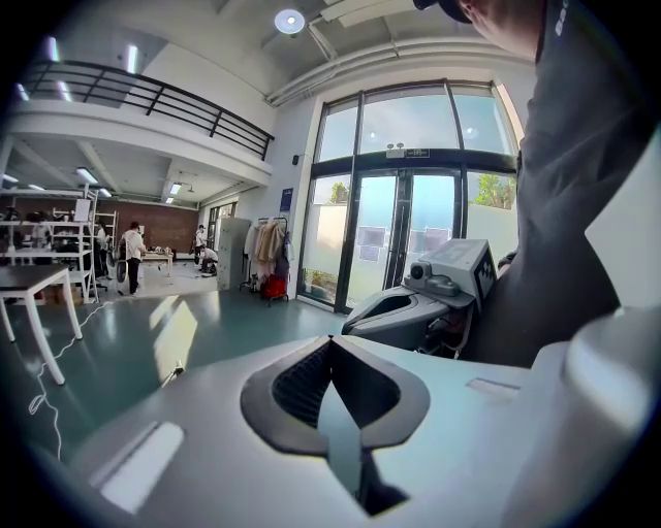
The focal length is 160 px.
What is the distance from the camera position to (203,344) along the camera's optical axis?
120.2cm

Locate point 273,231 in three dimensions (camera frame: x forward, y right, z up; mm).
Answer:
(2458, -947, 476)

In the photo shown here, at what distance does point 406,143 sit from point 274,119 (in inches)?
127.08

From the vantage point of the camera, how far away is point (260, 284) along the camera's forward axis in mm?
2704

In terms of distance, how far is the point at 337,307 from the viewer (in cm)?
256.8

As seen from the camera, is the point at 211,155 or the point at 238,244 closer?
the point at 211,155

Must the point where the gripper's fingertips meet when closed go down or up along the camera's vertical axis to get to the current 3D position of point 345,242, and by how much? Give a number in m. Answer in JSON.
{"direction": "up", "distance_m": 0.334}

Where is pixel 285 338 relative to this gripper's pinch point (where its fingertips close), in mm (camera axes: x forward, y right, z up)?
(1569, -538, -867)

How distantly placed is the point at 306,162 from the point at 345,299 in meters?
2.594

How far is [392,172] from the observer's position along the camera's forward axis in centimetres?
206.9

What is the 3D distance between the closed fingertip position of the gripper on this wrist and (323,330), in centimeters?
207.8

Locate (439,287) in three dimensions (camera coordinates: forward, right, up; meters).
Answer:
(0.148, 0.117, -0.029)

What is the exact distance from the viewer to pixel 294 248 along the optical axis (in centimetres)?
279.7

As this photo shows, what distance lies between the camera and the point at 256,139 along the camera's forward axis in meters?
2.755

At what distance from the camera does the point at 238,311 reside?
2.060 meters

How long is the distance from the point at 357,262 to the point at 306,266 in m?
1.060

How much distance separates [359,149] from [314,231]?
1664 mm

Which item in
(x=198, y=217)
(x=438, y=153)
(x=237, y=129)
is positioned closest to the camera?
(x=438, y=153)

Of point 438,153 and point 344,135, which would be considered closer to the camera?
point 438,153

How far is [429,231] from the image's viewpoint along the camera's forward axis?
1.880m

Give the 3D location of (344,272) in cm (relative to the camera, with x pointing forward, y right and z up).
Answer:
(250.8, 21.8, -20.0)

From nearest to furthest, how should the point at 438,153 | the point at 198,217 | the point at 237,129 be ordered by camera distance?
1. the point at 438,153
2. the point at 237,129
3. the point at 198,217

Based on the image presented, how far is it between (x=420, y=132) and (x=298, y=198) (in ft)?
7.472

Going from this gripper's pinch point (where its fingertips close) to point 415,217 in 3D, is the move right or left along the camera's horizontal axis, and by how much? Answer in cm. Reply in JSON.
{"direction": "right", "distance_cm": 116.1}

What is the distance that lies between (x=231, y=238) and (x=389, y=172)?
10.945 feet

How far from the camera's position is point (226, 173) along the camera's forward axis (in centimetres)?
242.9
